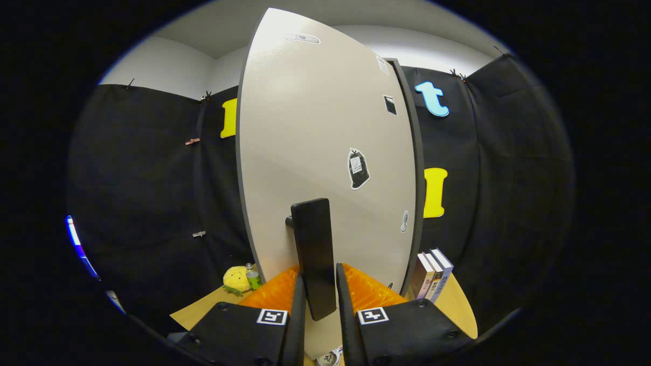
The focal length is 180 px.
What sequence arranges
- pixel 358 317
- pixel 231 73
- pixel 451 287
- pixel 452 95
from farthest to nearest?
pixel 231 73 → pixel 452 95 → pixel 451 287 → pixel 358 317

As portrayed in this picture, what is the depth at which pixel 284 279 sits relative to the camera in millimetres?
109

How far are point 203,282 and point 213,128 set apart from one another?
1.12 meters

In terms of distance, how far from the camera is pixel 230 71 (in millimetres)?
953

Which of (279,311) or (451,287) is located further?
(451,287)

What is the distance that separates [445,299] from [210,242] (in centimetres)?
127.3

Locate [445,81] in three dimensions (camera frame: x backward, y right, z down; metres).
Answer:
(-0.679, 0.709, -0.698)

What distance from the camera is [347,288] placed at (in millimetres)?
96

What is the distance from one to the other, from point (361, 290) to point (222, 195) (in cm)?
98.8

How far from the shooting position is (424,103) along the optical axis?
29.24 inches

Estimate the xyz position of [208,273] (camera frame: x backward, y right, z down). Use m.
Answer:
(-0.786, -0.740, 0.644)

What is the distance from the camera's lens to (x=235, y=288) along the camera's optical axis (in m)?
0.58

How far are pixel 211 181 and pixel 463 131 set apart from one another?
1458 millimetres

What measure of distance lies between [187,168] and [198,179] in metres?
0.11

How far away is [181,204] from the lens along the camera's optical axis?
756 millimetres

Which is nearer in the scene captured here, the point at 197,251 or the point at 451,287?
the point at 451,287

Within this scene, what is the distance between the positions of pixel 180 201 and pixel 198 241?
0.970 feet

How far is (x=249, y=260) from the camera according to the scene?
0.87m

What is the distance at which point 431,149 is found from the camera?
2.515ft

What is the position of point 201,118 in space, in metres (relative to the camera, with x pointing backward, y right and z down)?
(-0.865, -0.801, -0.496)

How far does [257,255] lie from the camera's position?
0.11m

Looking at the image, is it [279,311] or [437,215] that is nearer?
[279,311]

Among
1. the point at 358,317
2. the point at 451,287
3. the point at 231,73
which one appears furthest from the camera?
the point at 231,73
